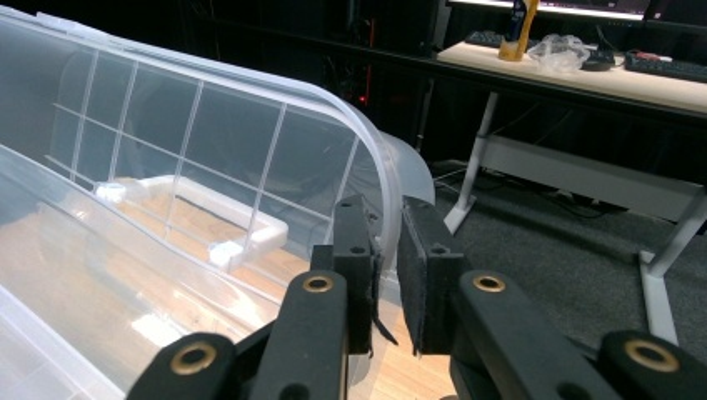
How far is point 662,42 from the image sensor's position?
118.4 cm

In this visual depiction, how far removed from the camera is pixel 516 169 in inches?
58.71

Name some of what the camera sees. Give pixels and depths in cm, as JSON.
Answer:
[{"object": "desk", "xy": [614, 84], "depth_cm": 85.7}]

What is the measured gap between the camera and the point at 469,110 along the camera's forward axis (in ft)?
5.83

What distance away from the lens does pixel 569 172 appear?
139.0 cm

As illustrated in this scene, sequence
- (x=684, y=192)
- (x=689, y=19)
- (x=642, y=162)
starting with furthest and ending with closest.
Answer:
1. (x=642, y=162)
2. (x=684, y=192)
3. (x=689, y=19)

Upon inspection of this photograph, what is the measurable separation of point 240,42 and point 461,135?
114.0 cm

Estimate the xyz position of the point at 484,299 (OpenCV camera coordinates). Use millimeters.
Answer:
(24, 18, 66)

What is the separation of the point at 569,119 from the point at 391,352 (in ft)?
5.20

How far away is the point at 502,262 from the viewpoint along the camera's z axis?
4.664 ft

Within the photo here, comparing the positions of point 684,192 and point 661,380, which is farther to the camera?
point 684,192

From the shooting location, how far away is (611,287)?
134.4 centimetres

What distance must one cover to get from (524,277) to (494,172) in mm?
731

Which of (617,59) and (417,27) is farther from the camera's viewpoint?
(417,27)

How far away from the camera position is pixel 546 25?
120.1 centimetres

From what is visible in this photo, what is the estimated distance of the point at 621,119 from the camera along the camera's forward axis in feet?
2.47

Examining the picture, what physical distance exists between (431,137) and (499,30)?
2.213 ft

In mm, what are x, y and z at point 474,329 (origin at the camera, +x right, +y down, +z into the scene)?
(21, 23, 63)
